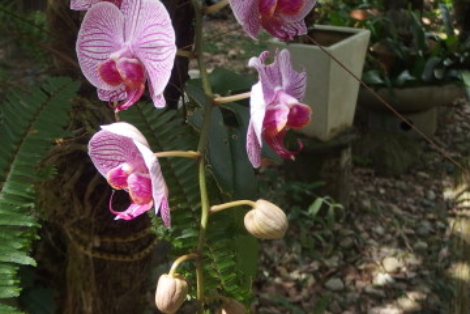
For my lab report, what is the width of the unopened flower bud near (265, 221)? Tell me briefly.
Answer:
The estimated width of the unopened flower bud near (265, 221) is 2.5 cm.
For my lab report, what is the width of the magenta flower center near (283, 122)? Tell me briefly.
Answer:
The estimated width of the magenta flower center near (283, 122) is 3.1 cm.
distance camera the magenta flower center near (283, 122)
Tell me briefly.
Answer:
From the viewpoint of this photo, the magenta flower center near (283, 122) is 64.7 cm away.
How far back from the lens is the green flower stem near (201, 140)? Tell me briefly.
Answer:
From the lens, the green flower stem near (201, 140) is about 67.8 cm away.
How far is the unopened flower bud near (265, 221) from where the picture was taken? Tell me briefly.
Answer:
From the lens, the unopened flower bud near (265, 221) is about 64.1 cm away.
